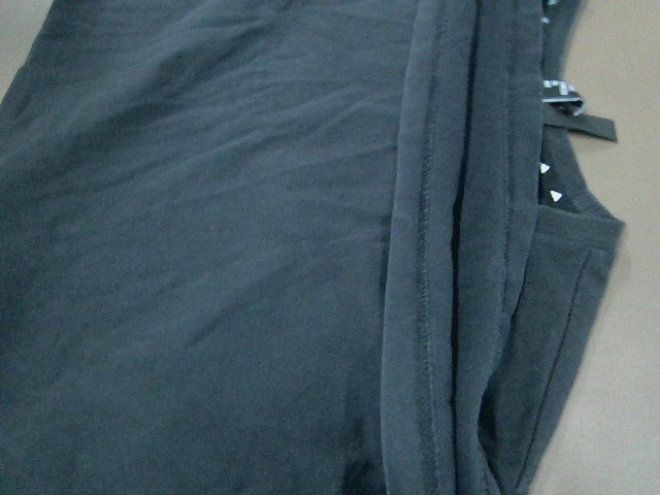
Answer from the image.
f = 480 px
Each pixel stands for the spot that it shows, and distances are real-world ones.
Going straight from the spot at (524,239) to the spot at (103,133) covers 24.6 cm.
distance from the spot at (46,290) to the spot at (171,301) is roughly 6.9 cm
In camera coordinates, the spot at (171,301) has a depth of 24.5 cm.
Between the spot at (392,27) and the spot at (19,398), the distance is 29.3 cm.
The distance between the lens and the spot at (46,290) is 25.2 cm.
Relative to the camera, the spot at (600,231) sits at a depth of 24.1 cm.
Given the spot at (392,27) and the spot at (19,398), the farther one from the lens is the spot at (392,27).
